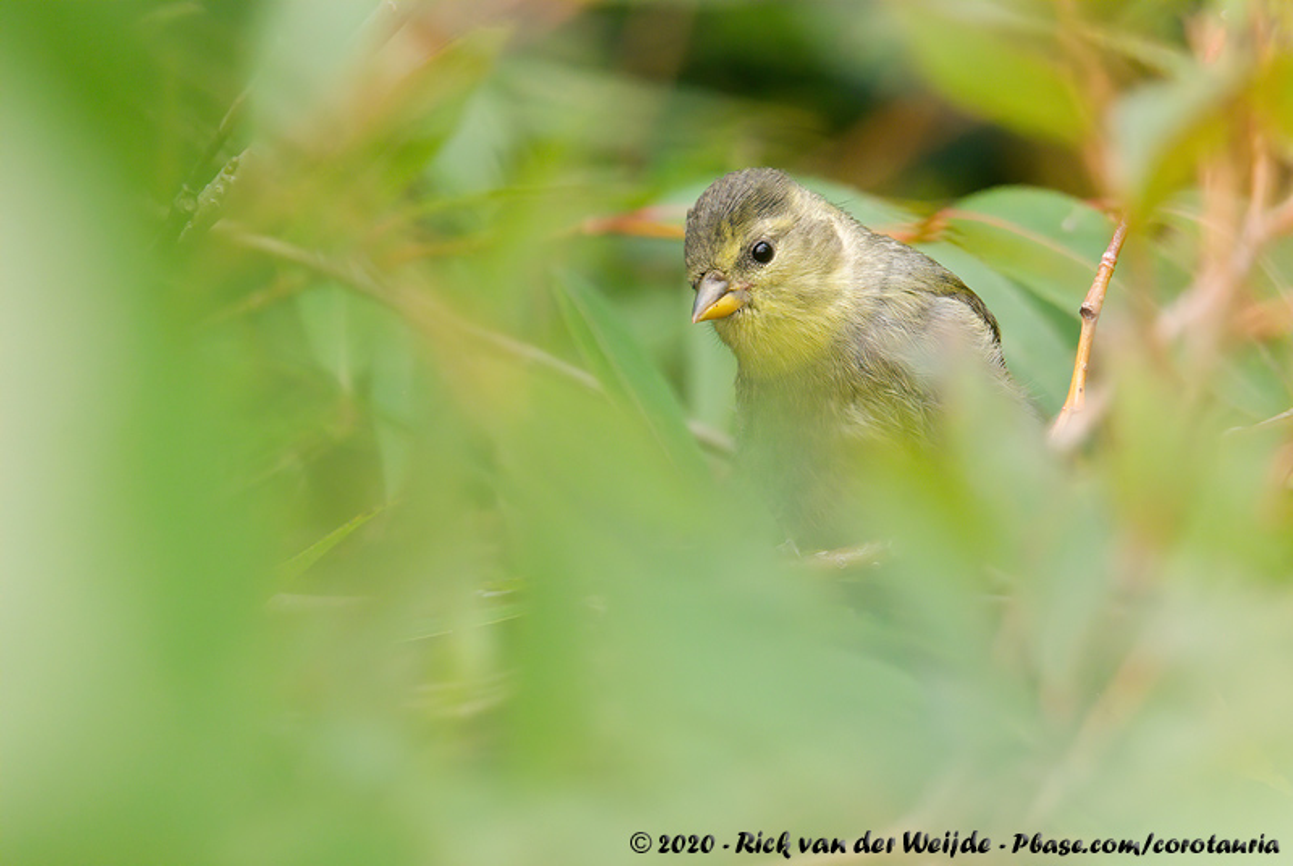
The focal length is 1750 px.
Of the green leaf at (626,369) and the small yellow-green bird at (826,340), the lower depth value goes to the green leaf.
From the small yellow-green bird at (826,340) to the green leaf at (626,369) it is 1.5 inches.
